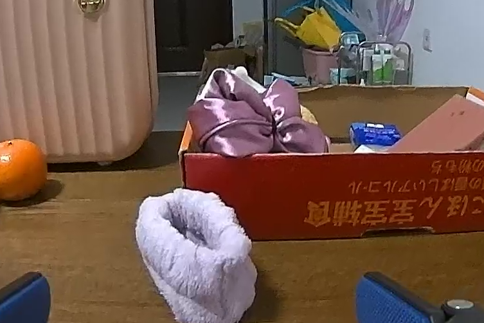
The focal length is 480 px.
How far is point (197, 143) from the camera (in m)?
0.366
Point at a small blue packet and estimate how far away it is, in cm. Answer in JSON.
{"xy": [369, 130], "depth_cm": 50.6}
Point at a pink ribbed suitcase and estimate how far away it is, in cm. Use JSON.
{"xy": [26, 36], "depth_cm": 44.7}
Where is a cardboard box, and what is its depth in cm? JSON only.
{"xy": [283, 196], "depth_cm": 34.0}
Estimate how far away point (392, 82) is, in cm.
190.9
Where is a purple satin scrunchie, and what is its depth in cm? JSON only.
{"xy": [233, 121], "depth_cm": 33.1}
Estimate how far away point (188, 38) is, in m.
4.765
